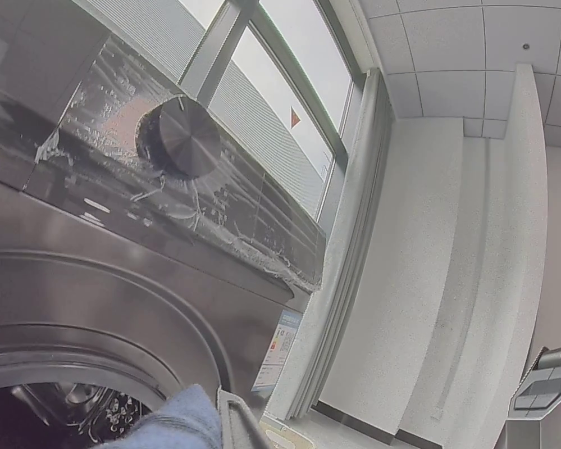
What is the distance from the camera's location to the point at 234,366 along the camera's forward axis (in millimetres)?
292

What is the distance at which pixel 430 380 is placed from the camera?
2180 millimetres

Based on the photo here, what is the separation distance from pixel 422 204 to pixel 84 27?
9.170 ft

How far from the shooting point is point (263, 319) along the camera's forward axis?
1.056ft

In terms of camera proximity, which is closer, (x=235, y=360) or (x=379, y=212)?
(x=235, y=360)

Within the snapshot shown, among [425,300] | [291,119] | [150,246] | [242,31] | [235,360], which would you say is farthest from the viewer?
[425,300]

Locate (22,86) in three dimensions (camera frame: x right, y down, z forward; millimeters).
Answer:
(-123, -73, 100)

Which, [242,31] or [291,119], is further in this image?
[291,119]

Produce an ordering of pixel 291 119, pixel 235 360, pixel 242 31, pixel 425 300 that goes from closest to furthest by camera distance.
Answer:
pixel 235 360 < pixel 242 31 < pixel 291 119 < pixel 425 300

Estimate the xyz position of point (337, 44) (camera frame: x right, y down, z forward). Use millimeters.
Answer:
(501, -1395, 2134)

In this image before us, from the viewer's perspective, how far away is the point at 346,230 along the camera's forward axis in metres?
2.090

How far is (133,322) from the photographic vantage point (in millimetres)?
191

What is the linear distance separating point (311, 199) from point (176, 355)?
203.0 cm

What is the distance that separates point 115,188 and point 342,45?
99.42 inches

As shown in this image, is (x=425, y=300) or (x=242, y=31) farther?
(x=425, y=300)

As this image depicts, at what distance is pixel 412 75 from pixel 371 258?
5.332 ft

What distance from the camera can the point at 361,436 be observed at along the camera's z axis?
1950mm

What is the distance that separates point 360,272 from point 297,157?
114.2 centimetres

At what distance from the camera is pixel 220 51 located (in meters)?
1.060

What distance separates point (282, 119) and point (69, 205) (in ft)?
5.658

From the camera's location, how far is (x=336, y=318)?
82.81 inches

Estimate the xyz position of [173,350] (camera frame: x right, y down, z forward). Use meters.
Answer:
(-0.089, 0.111, 0.227)

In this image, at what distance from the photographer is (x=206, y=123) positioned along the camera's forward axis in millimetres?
206
